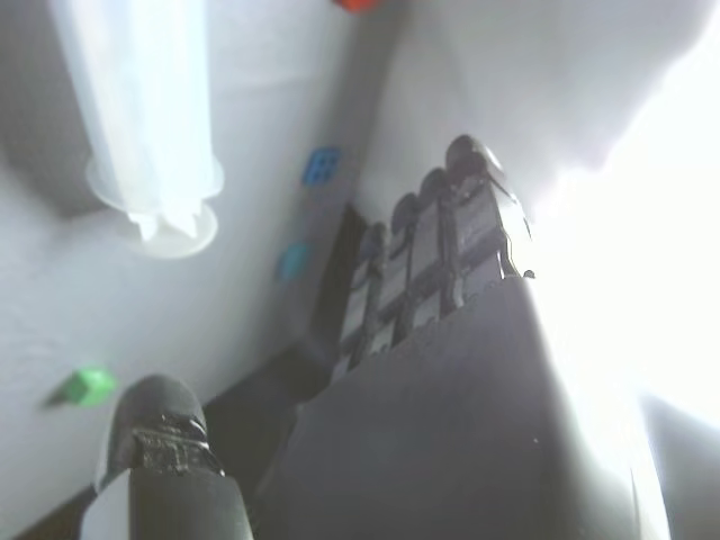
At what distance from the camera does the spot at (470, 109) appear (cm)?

About 39.7 centimeters.

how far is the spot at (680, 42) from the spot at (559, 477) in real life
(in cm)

Around 39.2 centimeters, point to point.

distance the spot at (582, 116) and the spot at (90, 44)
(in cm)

About 38.3 centimeters.

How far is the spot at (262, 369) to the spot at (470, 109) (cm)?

Roughly 56.7 centimeters in a straight line.

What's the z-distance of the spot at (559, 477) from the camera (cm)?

It's roughly 4.7 centimeters from the lens.

